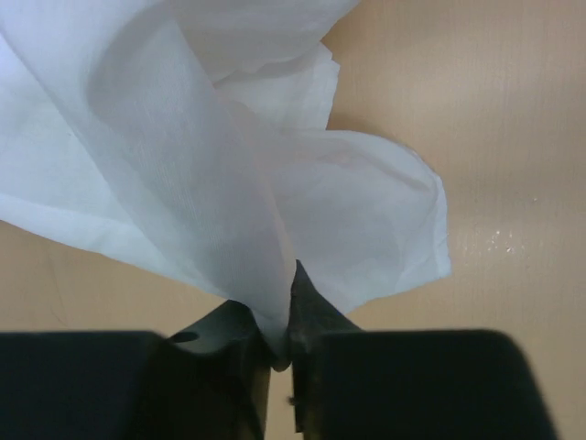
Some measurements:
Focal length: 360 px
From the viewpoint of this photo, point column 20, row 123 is 204 mm away.
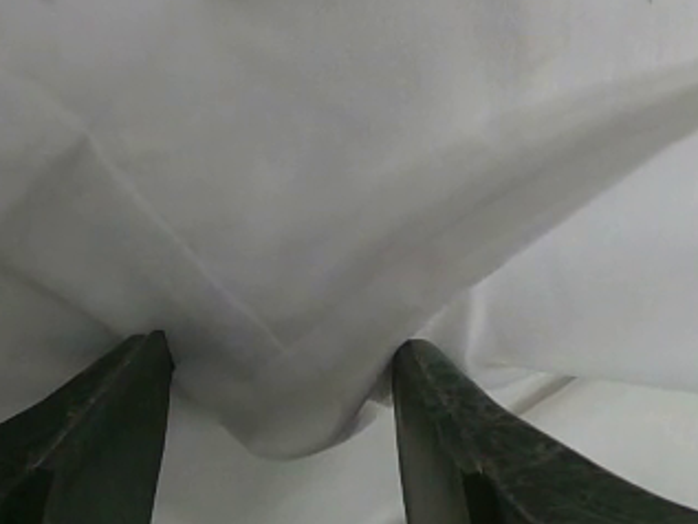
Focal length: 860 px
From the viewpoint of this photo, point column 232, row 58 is 139 mm away.
